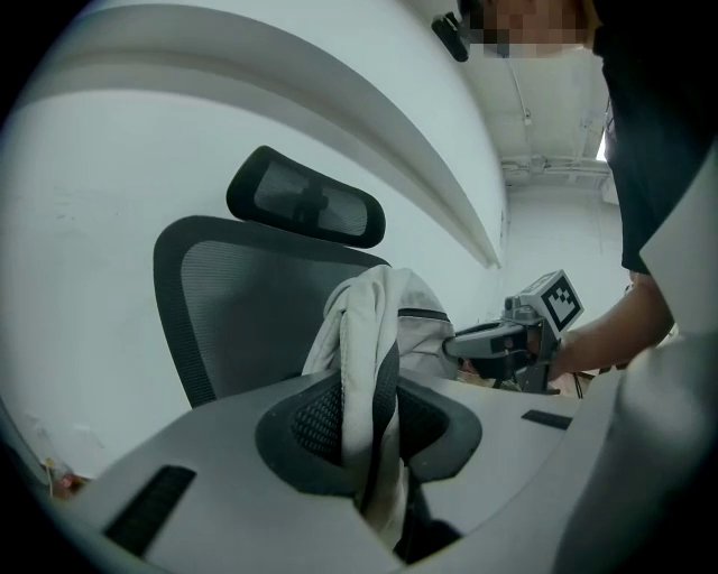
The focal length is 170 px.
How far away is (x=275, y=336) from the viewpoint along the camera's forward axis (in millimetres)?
286

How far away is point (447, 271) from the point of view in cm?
101.5

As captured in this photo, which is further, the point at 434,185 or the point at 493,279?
the point at 493,279

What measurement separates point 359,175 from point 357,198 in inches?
6.01

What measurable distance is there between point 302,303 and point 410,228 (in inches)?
22.40

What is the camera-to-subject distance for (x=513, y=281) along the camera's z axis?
2.24 m

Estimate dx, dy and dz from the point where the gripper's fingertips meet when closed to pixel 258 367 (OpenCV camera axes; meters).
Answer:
(-0.188, 0.092, 0.151)

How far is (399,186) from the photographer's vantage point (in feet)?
2.01

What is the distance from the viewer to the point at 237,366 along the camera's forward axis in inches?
9.27

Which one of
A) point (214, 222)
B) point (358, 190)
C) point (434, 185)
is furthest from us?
point (434, 185)

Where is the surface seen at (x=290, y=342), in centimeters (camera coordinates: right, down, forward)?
(-13.4, 10.9, 30.6)

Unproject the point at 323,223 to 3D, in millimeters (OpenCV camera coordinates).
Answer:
(-78, -139, 357)

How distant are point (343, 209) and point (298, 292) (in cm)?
22.4

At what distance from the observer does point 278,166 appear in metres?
0.27

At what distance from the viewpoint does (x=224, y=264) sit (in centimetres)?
22.7

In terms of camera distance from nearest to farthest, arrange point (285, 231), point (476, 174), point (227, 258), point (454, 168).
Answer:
point (227, 258), point (285, 231), point (454, 168), point (476, 174)

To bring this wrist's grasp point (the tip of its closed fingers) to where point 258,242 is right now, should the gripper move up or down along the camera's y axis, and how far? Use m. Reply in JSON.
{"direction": "up", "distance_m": 0.129}

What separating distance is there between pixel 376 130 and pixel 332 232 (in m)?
0.44

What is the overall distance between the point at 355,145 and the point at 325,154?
0.13m

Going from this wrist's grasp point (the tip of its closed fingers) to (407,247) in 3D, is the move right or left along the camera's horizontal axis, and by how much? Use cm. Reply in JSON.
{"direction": "right", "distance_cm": 20.0}

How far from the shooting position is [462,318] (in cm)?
143.3

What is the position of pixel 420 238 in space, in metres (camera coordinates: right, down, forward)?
(0.286, -0.227, 0.752)

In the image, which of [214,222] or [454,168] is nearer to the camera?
[214,222]

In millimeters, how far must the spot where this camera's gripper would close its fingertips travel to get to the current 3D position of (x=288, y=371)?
268

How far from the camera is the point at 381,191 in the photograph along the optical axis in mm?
556

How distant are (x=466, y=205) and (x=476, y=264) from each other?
0.91 meters

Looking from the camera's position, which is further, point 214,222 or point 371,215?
point 371,215
